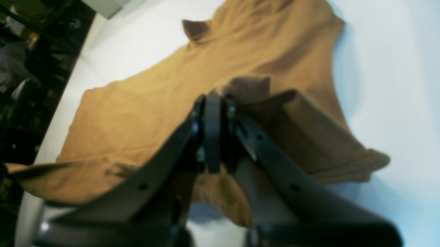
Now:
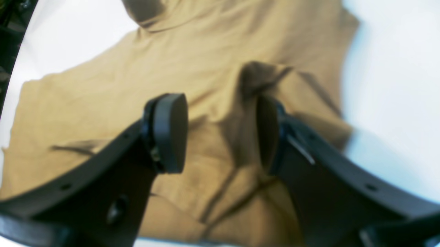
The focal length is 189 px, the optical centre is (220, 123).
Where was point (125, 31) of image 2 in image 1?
[177, 44]
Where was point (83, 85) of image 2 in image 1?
[142, 85]
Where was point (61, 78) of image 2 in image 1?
[123, 82]
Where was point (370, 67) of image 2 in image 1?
[355, 53]
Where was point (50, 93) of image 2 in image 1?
[112, 94]
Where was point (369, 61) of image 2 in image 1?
[354, 50]
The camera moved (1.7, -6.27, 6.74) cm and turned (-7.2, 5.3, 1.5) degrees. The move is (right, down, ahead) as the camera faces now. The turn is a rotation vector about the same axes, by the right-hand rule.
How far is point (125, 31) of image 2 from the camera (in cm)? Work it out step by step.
Match in image 1: (177, 44)
Lens distortion: small
With the camera's turn undone = (177, 44) rotated by (7.2, -5.3, -1.5) degrees = (152, 13)
Disparity in x = 152 - 125 = 27 px
Pixels from centre = 152 - 220 = -68 px
Depth = (focal length * move right - pixels from centre * move ahead) / disparity = (189 * 1.7 - (-68) * 6.74) / 27 = (321.3 - (-458.32)) / 27 = 779.62 / 27 = 28.9 cm
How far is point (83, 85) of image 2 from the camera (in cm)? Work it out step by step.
Match in image 1: (142, 85)
Lens distortion: small
With the camera's turn undone = (142, 85) rotated by (7.2, -5.3, -1.5) degrees = (116, 60)
Disparity in x = 116 - 83 = 33 px
Pixels from centre = 116 - 220 = -104 px
Depth = (focal length * move right - pixels from centre * move ahead) / disparity = (189 * 1.7 - (-104) * 6.74) / 33 = (321.3 - (-700.96)) / 33 = 1022.26 / 33 = 31.0 cm
